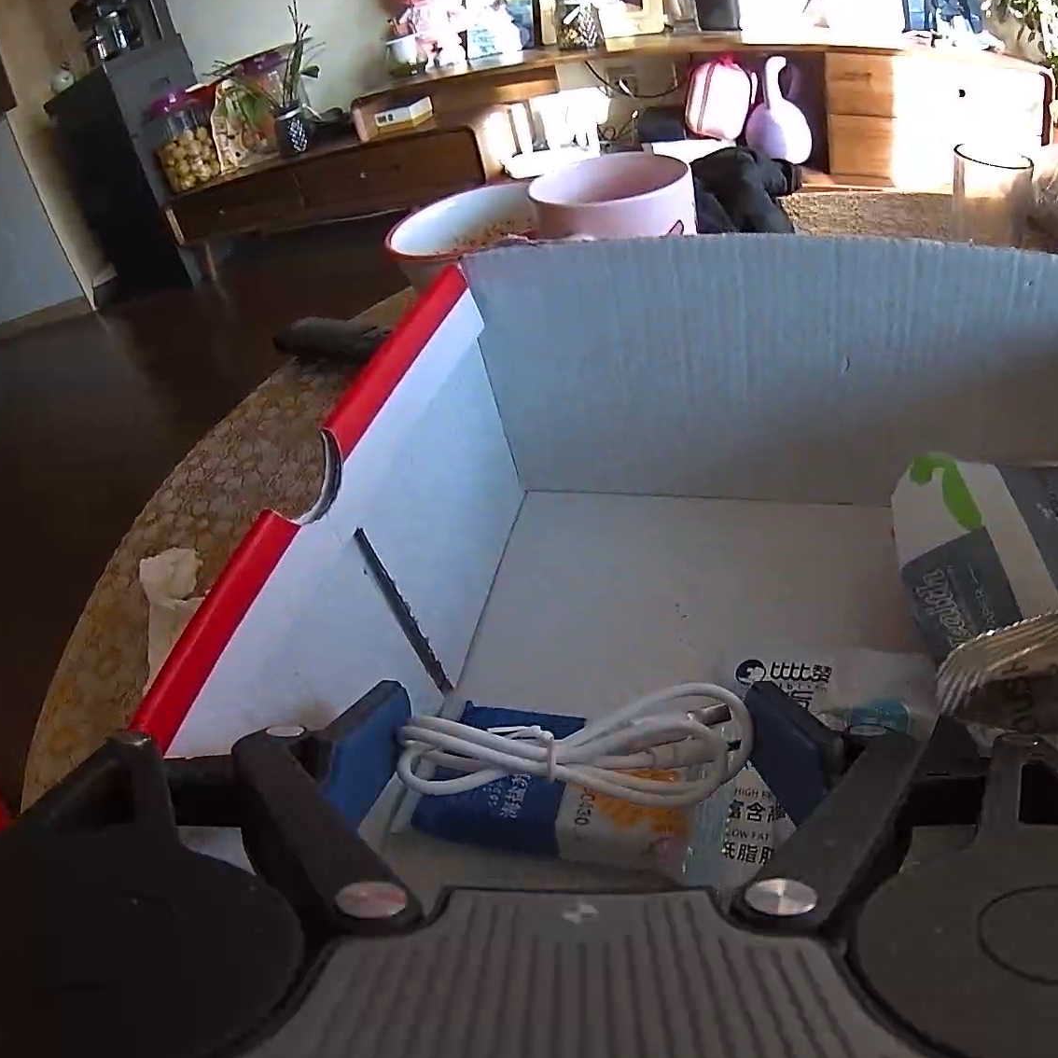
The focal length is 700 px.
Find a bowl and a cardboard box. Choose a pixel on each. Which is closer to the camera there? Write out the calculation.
Bowl: pixel (462, 222), depth ≈ 42.1 cm
Cardboard box: pixel (618, 466), depth ≈ 26.7 cm
Comparison: 26.7 < 42.1
Closer to the camera: cardboard box
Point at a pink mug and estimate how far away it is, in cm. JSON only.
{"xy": [633, 201], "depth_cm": 28.3}
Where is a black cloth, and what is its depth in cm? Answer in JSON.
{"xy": [736, 185], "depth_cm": 40.1}
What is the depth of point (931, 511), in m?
0.188
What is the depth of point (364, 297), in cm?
163.3
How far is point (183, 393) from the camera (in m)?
1.578
